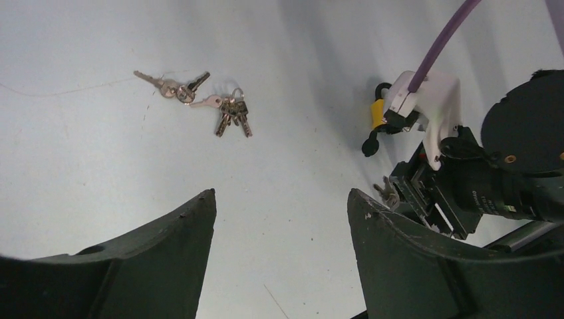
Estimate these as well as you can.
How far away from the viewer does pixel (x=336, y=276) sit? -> 32.4 cm
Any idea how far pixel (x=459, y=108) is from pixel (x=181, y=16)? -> 28.9 cm
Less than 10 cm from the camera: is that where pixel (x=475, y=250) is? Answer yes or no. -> yes
